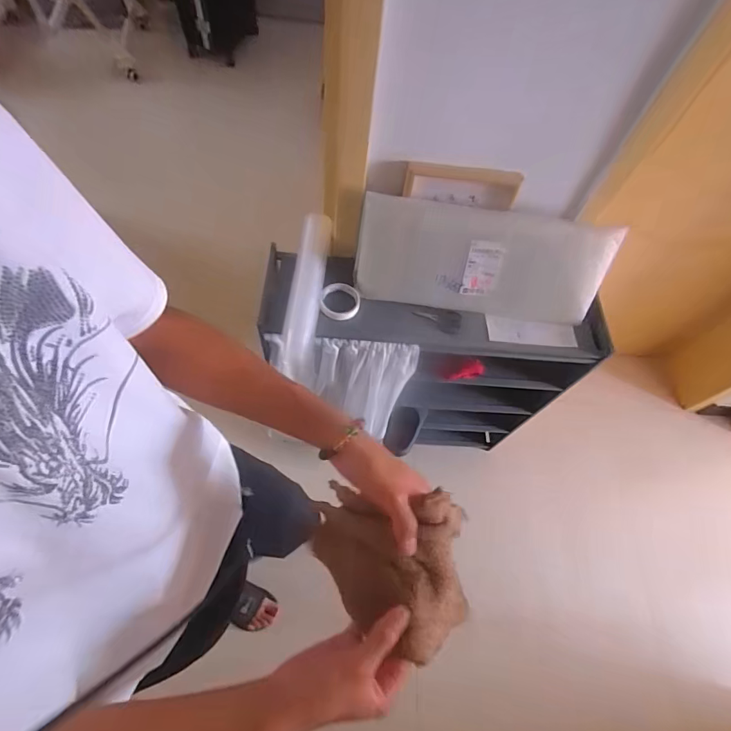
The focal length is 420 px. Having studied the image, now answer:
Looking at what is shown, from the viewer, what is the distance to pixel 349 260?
3.349 feet

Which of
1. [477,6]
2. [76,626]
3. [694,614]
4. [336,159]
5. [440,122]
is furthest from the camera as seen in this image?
[694,614]

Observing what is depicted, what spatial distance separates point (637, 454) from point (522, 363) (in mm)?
1321

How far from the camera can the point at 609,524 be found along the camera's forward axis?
6.551ft

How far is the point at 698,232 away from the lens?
1.364 meters

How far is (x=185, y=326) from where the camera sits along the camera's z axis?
1.393ft

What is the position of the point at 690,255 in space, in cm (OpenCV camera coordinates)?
(111.3, -37.8, 145.6)

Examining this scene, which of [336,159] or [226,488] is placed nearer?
[226,488]

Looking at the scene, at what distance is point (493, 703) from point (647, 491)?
3.822 ft

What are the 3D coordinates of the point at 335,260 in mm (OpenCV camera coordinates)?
(-73, -255, 1035)

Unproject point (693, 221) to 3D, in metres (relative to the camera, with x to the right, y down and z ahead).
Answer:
(1.032, -0.454, 1.334)

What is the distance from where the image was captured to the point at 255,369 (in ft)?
1.387

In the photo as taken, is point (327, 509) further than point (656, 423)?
No

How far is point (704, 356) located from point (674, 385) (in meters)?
0.168

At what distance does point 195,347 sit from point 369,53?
1.001 meters

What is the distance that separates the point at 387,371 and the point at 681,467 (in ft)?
5.580

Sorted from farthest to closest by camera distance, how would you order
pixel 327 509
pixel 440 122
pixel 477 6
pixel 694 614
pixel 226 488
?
pixel 694 614
pixel 440 122
pixel 477 6
pixel 226 488
pixel 327 509

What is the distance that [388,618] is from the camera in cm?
40.4

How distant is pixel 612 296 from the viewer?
1665mm

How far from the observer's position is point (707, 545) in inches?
72.25

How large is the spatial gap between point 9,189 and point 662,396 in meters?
2.249

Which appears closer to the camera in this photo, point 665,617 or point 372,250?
point 372,250

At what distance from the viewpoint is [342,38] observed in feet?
3.437
